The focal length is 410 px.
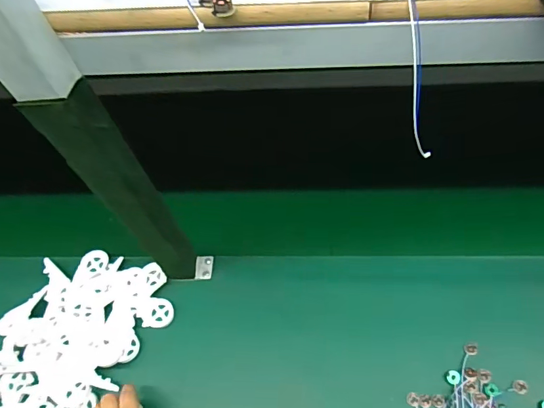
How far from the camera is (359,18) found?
312 millimetres

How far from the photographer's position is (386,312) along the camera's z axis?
60.8 cm

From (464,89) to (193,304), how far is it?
71.5 cm

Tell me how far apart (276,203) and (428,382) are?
459 mm

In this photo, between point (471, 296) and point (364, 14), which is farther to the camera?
point (471, 296)

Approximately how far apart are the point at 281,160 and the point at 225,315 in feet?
1.175

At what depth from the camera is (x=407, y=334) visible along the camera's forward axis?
1.944ft

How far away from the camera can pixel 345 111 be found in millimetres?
883

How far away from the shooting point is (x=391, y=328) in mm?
601

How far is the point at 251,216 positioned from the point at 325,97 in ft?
0.964

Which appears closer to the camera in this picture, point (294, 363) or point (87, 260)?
point (294, 363)

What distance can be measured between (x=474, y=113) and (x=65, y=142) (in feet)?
2.672

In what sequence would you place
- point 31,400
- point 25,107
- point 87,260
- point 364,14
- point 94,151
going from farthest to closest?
point 87,260 → point 31,400 → point 94,151 → point 25,107 → point 364,14

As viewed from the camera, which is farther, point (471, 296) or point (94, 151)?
point (471, 296)

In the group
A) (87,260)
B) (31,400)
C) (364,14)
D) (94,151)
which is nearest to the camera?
(364,14)

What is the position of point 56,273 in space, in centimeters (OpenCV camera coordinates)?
(-36.4, 11.8, 70.9)

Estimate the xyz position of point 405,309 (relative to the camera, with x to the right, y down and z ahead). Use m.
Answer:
(0.201, 0.159, 0.604)

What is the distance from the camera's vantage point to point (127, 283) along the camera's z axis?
68.2cm

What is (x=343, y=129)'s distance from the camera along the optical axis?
0.895 metres

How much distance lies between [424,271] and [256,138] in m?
0.415

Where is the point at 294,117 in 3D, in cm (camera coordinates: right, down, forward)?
(4.9, -18.0, 85.9)

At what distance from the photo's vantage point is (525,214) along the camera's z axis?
35.11 inches

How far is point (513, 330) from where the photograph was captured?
1.888ft
